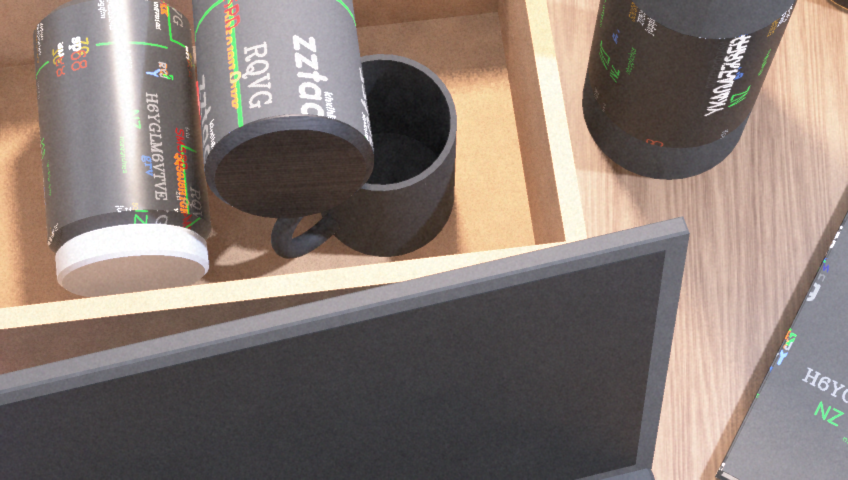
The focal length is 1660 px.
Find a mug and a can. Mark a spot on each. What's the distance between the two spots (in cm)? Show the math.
Mug: at (400, 155), depth ≈ 86.9 cm
Can: at (281, 104), depth ≈ 69.8 cm
Gap in the image plane ≈ 4.9 cm
Depth gap = 86.9 - 69.8 = 17.1 cm
Total distance = sqrt(gap in the image plane^2 + depth gap^2) = sqrt(4.9^2 + 17.1^2) = 17.8 cm
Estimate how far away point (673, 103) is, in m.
0.789
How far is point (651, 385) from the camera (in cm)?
72.7
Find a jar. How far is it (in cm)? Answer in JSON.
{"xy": [121, 147], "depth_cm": 76.3}
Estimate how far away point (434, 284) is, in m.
0.617
